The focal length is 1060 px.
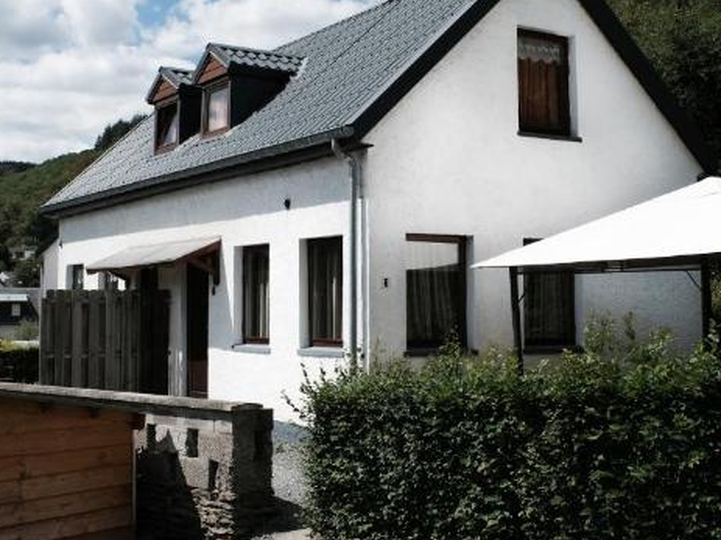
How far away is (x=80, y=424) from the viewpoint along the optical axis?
10116mm

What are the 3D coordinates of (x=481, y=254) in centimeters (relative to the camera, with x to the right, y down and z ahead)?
(158, -22, 1408)

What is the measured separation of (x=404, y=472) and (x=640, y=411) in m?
1.90

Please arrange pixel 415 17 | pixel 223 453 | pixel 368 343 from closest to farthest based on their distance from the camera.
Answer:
pixel 223 453 < pixel 368 343 < pixel 415 17

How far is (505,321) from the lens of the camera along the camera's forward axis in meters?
14.1

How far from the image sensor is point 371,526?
8.56 m

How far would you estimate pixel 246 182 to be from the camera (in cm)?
1533

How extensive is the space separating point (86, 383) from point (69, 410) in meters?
6.48

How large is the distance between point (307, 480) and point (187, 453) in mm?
1402

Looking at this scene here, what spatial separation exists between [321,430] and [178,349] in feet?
28.4

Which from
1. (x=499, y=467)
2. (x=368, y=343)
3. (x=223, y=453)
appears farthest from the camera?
(x=368, y=343)

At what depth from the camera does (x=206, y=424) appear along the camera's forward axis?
9938 millimetres

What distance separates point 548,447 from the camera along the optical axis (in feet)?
24.9

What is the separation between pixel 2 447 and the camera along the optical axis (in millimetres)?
9485

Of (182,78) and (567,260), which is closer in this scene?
(567,260)

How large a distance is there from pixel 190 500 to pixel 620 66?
32.0 ft

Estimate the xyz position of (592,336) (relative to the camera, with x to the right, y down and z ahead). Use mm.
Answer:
(1740, 491, 8207)

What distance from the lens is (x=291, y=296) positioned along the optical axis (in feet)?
46.9

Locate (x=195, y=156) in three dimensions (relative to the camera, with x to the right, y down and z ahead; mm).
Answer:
(-2687, -1845, 16928)

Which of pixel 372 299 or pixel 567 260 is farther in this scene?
pixel 372 299

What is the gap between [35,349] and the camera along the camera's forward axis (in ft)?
69.4

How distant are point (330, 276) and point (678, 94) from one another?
942cm

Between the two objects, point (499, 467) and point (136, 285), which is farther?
point (136, 285)
